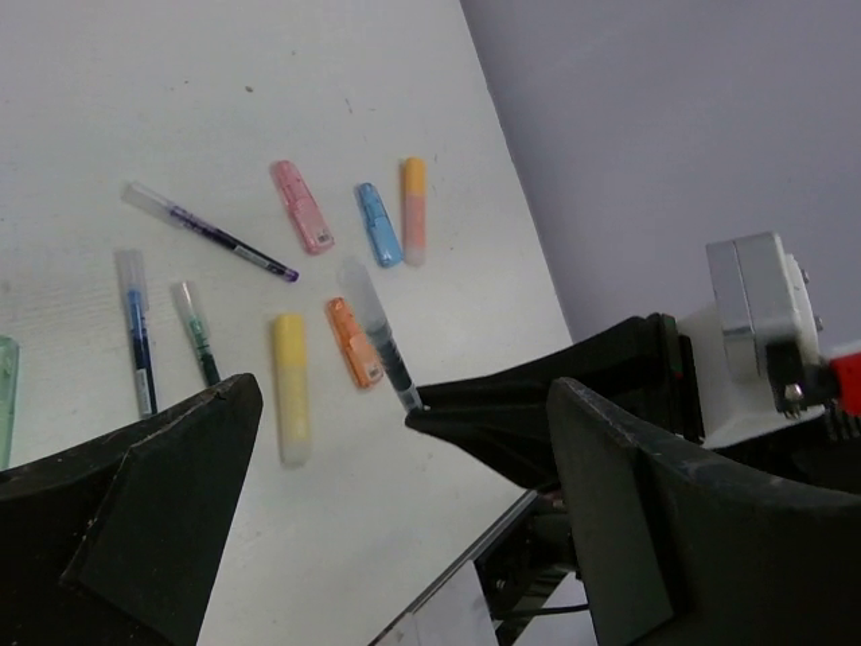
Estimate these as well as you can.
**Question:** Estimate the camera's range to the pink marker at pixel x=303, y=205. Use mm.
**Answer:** 461 mm

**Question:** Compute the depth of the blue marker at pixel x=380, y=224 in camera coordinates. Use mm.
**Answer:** 521 mm

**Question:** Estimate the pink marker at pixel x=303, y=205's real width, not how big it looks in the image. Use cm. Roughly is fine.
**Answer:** 3 cm

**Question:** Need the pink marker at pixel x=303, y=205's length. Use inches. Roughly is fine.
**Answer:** 3 in

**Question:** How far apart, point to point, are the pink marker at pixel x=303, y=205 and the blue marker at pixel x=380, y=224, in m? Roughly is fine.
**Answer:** 0.09 m

